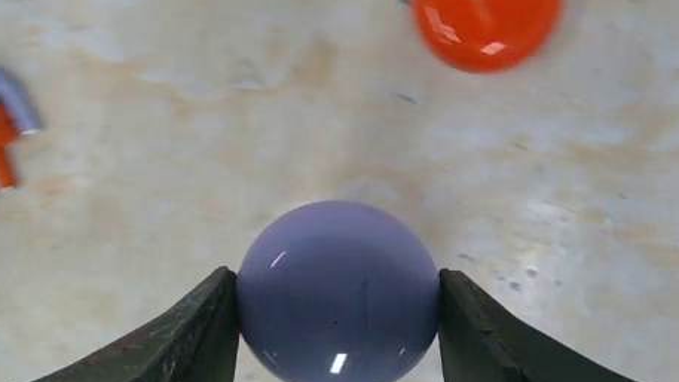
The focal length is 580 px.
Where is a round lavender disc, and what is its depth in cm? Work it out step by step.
Pixel: (339, 281)
Edge pixels: (238, 298), (437, 298)
Size in the image = 437 - 238 = 199 px
Real size ≈ 4.5 cm
Depth = focal length × real size / size in the image = 580 × 4.5 / 199 = 13.1 cm
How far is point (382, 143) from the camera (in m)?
0.209
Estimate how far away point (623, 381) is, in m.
0.081
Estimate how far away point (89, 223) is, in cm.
22.1
